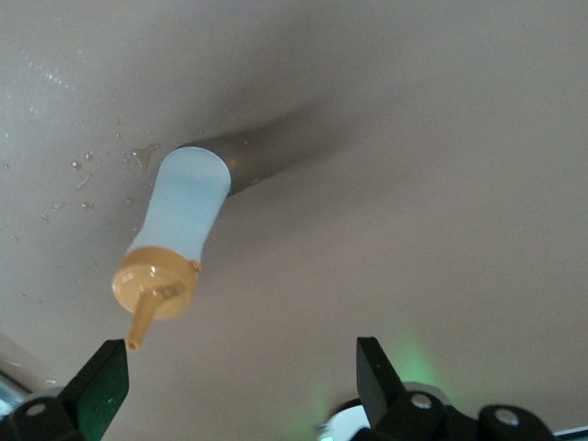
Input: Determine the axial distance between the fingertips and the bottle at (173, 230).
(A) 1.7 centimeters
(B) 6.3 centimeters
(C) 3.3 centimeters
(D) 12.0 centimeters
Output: D
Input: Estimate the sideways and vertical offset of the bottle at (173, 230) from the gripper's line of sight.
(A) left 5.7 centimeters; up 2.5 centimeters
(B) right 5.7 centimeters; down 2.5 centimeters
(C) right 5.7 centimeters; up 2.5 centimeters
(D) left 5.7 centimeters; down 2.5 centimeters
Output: A
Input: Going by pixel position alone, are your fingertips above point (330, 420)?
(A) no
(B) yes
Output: B
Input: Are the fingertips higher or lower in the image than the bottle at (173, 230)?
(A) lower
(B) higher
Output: A
